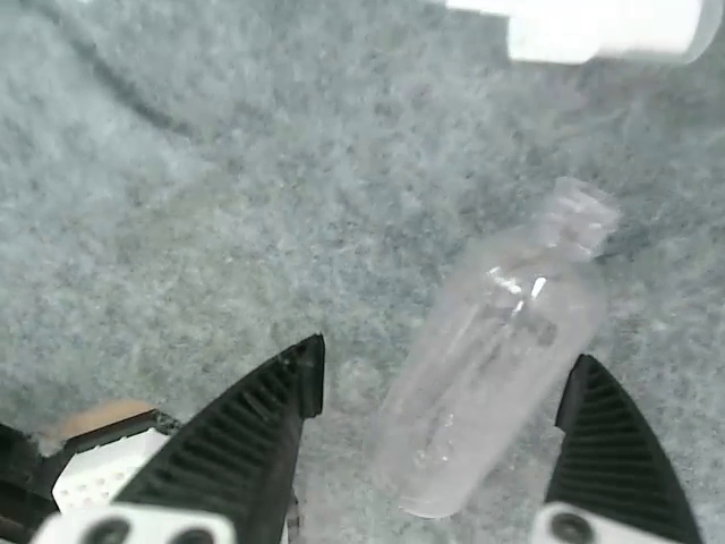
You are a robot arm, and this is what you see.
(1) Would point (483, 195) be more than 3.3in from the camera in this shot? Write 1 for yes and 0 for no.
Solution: 1
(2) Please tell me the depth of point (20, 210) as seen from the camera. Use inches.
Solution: Approximately 6.8in.
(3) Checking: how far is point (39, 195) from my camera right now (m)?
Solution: Approximately 0.170m.
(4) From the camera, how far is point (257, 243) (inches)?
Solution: Approximately 6.8in.
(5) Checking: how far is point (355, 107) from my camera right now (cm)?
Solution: Approximately 14.9cm.
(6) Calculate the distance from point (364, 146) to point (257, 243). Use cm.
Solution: Approximately 4.9cm.
